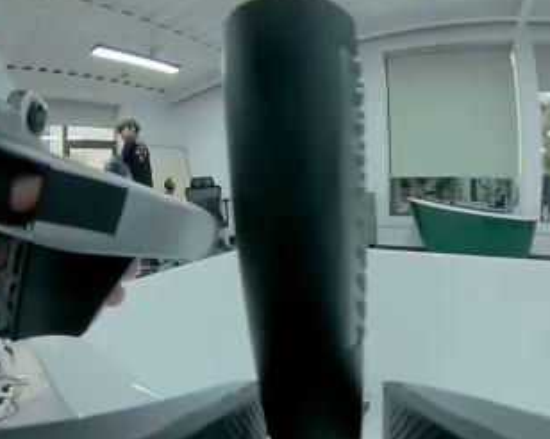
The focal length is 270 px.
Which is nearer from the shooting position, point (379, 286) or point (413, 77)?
point (379, 286)

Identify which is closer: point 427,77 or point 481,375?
point 481,375

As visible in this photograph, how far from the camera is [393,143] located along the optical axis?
300.7 centimetres

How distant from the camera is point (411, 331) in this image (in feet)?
1.75

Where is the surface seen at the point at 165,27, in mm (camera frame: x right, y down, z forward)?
(-1342, -2239, 2829)

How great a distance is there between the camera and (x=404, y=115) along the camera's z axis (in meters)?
2.89

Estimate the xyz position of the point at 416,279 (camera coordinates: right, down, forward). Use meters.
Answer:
(0.341, 0.143, 0.583)

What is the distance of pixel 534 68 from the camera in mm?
1912

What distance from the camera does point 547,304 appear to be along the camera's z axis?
389 millimetres

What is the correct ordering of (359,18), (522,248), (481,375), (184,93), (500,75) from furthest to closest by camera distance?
(184,93), (359,18), (500,75), (522,248), (481,375)

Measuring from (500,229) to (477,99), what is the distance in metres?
1.62

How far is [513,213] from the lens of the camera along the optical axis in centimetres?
231.5

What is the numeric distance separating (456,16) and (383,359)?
3442 mm

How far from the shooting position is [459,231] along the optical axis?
6.515 feet

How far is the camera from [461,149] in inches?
101.37

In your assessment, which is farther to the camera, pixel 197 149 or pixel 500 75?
pixel 197 149

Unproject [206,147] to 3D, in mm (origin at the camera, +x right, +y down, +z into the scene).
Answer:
(-1196, -1247, 4669)

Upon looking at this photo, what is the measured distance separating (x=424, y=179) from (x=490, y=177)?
2.517ft

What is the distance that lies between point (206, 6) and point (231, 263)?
10.116 ft

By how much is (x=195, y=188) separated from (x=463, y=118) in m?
3.53

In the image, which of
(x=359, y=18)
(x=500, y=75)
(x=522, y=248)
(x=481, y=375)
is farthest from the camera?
(x=359, y=18)

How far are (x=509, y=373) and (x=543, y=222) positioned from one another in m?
2.91

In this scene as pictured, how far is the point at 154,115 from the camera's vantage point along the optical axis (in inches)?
185.60
